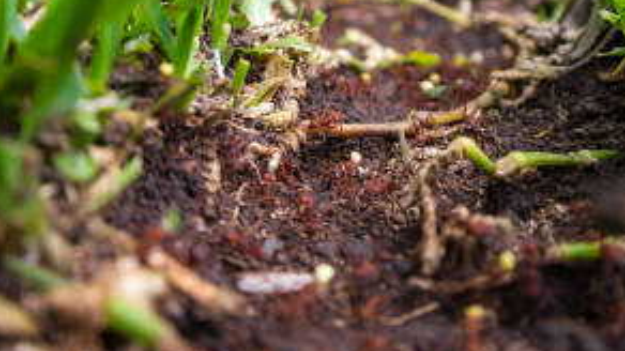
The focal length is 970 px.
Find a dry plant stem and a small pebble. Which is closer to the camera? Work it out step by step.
Dry plant stem: at (416, 118), depth: about 16.1 cm
Small pebble: at (272, 283), depth: about 11.6 cm
Depths: 11.6 < 16.1
Closer to the camera: small pebble
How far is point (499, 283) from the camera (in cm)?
11.6
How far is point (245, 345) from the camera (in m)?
0.10
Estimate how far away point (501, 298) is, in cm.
11.6
